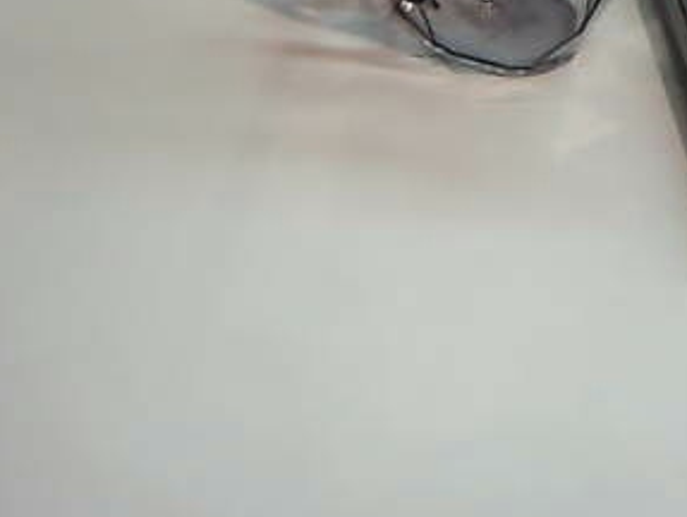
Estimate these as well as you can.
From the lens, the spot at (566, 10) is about thirty centimetres away.
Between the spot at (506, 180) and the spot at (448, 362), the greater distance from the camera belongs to the spot at (506, 180).
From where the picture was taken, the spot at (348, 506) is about twenty-two centimetres away.
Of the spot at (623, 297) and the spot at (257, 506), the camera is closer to the spot at (257, 506).
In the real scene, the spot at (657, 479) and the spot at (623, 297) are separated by five centimetres, point to point.
